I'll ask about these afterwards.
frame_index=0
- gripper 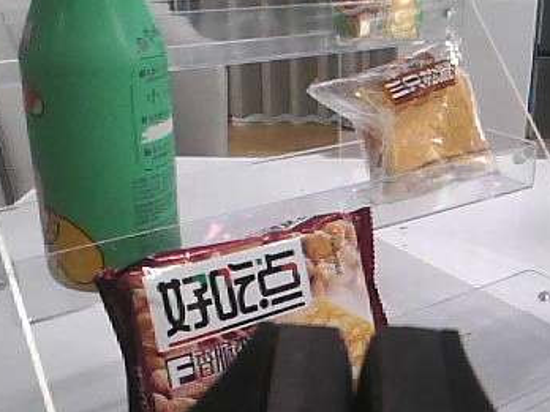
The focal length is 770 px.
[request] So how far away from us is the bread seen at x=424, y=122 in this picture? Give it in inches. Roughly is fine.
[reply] 19
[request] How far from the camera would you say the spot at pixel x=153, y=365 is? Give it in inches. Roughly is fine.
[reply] 14
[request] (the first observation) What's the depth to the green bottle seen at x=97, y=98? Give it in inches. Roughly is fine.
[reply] 14
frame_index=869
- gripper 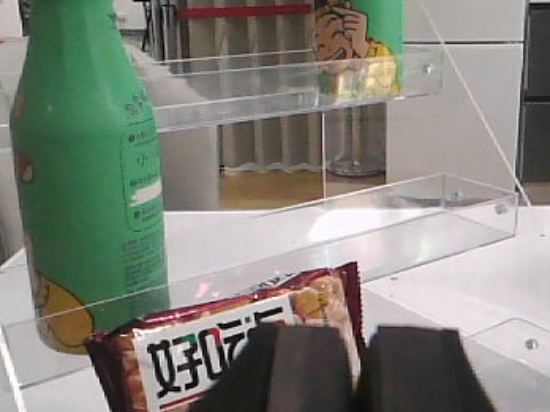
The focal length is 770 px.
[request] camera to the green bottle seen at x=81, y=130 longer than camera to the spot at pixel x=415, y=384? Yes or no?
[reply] Yes
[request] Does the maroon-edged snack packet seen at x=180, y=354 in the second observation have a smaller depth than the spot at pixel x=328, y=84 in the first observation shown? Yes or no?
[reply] Yes
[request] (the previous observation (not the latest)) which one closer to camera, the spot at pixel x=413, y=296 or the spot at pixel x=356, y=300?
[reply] spot at pixel x=356, y=300
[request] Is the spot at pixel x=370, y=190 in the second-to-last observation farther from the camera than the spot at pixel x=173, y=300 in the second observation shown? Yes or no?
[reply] Yes
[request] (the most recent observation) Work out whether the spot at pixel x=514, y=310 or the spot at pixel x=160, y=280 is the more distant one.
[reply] spot at pixel x=514, y=310
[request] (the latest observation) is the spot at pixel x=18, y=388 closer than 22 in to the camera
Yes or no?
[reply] Yes
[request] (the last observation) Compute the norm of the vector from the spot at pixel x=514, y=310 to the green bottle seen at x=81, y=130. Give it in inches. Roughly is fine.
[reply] 17
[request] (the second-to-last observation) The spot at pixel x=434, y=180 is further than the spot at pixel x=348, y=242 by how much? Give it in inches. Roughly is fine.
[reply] 3
